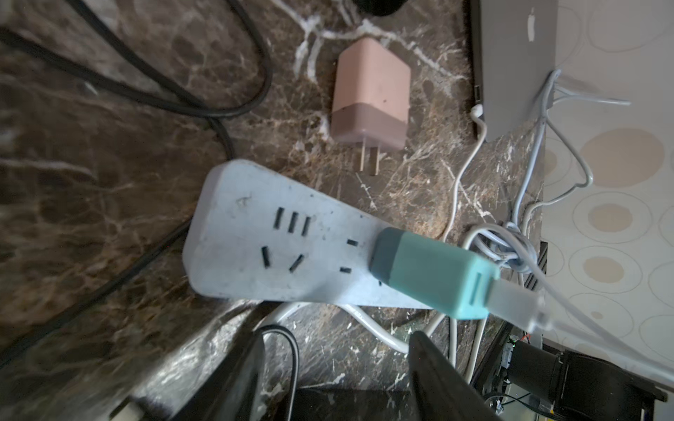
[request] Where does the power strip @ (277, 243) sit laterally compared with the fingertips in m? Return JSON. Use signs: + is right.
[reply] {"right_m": -0.021}
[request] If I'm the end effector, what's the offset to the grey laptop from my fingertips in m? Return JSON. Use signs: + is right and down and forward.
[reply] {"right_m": 0.203, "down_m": -0.141, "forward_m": 0.261}
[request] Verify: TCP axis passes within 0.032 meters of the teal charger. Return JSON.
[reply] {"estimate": false}
